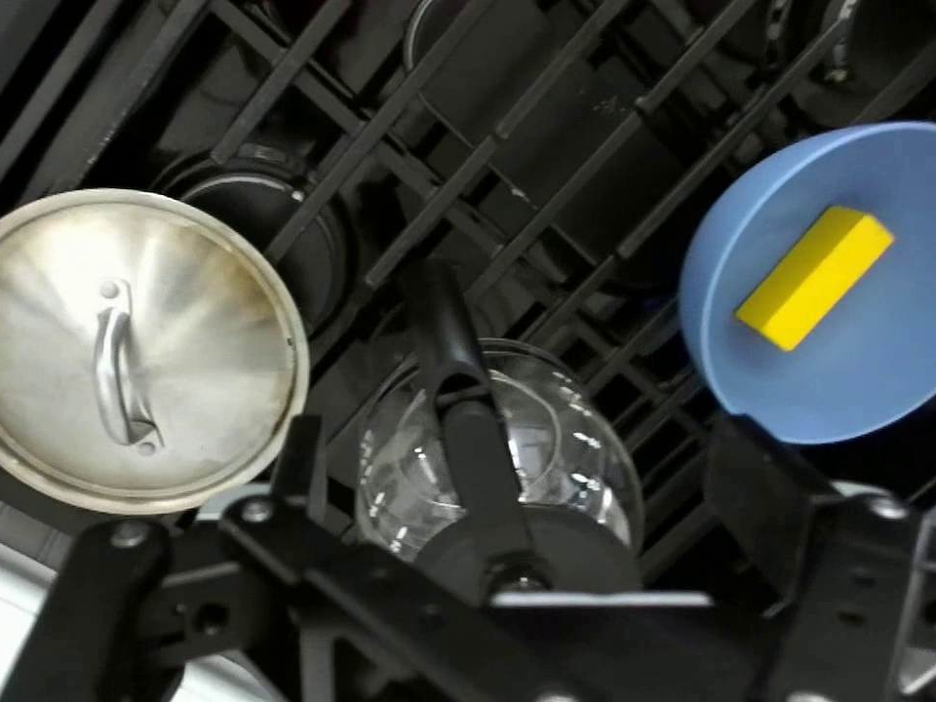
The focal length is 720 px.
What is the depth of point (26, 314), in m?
0.373
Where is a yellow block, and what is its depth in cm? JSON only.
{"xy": [815, 278], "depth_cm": 39.6}
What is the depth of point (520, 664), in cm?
7.4
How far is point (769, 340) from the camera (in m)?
0.413
